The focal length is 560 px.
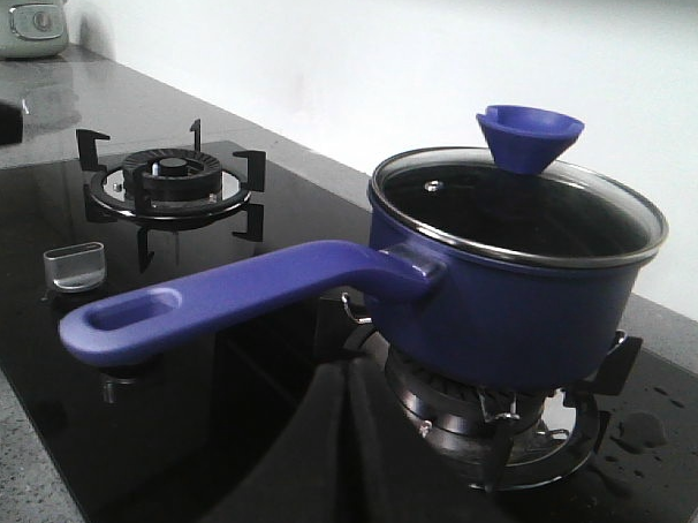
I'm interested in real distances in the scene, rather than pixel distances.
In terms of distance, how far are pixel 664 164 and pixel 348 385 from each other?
51.0 cm

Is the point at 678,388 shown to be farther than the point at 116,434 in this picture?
Yes

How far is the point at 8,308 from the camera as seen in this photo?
429 millimetres

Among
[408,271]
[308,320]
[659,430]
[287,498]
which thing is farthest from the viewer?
[308,320]

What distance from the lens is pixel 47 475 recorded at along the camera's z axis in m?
0.308

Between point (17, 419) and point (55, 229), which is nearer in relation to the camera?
point (17, 419)

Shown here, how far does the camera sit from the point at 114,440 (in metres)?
0.332

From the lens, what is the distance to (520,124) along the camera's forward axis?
1.078 ft

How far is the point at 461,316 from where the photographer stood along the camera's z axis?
283 mm

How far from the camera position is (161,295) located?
0.170 m

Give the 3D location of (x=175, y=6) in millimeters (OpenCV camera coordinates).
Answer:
(-311, -458, 1014)

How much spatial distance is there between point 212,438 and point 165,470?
0.032 metres

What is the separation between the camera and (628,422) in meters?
0.387

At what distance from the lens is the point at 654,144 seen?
0.511 metres

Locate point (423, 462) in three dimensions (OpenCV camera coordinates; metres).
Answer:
(0.010, 0.028, 0.078)

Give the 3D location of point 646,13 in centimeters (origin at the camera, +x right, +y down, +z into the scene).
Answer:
(25.8, -21.5, 48.6)

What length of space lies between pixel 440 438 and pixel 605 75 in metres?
0.378

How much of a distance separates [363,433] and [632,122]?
0.526m

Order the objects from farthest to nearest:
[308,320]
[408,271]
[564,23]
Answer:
[564,23]
[308,320]
[408,271]

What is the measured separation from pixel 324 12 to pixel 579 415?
60.6 cm

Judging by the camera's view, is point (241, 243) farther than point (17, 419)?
Yes

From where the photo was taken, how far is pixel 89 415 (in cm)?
34.6
